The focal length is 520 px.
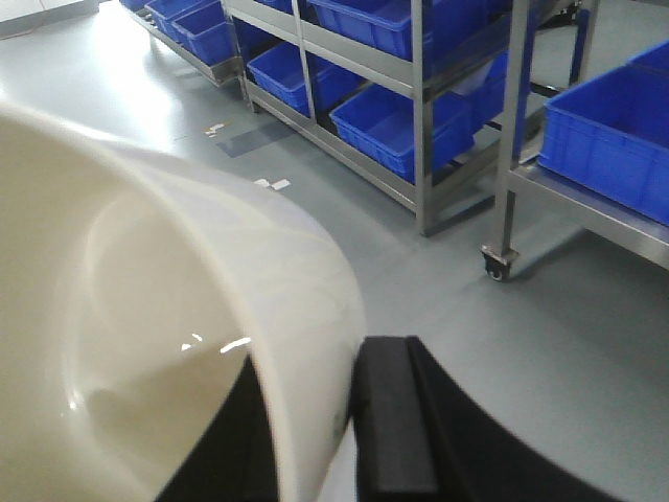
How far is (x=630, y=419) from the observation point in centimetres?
115.5

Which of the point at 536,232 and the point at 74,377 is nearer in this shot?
the point at 74,377

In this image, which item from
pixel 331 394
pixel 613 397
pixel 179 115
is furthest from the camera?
pixel 179 115

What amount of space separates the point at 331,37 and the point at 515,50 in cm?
69.9

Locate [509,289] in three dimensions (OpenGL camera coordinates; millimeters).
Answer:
(516, -164, -1507)

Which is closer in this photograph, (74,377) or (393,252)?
(74,377)

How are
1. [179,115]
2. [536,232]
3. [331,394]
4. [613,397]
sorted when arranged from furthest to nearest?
[179,115] → [536,232] → [613,397] → [331,394]

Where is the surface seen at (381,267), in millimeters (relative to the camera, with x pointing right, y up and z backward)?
(158, -111, -1666)

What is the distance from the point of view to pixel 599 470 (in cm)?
108.6

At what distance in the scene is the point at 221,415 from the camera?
83 millimetres

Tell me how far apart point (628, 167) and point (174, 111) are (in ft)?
8.307

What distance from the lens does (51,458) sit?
0.519ft

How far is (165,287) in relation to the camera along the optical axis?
16.6cm

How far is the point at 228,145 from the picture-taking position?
2.542 metres

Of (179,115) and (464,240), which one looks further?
(179,115)

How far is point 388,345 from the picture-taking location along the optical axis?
11.1 cm

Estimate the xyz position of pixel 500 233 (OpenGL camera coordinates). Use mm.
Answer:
(471, -2, -1452)

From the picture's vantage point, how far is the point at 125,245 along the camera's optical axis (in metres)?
0.165

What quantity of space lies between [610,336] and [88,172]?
1.442 m

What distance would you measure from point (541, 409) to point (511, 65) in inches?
31.14

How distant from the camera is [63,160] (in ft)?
0.467

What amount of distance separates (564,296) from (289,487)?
5.012 feet

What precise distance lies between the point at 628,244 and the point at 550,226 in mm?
557
